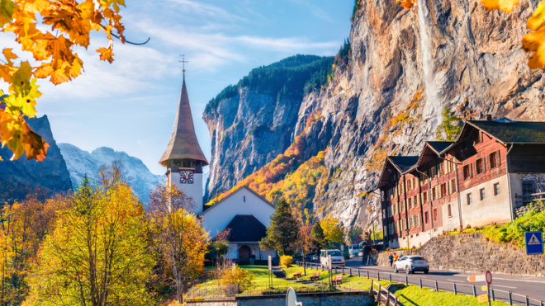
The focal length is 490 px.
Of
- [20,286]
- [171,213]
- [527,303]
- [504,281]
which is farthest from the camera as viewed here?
[20,286]

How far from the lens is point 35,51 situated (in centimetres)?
321

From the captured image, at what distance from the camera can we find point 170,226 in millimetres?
44711

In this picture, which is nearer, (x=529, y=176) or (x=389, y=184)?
(x=529, y=176)

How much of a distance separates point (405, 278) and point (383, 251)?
23.3m

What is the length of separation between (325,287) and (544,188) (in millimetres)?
19857

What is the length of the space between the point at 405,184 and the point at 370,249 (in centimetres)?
1014

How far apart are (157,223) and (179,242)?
128 inches

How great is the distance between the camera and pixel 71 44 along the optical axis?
3283mm

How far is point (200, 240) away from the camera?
4972 centimetres

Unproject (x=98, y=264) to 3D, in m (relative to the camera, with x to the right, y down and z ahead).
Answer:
(-11.41, 7.37, 33.51)

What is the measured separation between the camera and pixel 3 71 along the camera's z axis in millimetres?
2999

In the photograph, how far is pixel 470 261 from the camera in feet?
117

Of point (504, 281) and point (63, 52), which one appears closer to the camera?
point (63, 52)

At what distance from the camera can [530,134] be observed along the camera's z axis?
129ft

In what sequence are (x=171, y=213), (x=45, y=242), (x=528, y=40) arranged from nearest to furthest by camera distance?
(x=528, y=40)
(x=45, y=242)
(x=171, y=213)

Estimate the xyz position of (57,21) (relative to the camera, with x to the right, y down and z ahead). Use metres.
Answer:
(-1.33, -0.82, 3.17)

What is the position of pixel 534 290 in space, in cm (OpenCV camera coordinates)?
(1196, 629, 2174)

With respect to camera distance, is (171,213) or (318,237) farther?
(318,237)

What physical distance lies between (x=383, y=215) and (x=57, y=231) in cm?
4673

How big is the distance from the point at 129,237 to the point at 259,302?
10.9m

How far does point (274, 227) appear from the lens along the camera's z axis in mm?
63887

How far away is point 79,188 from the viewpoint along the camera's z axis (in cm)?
3565
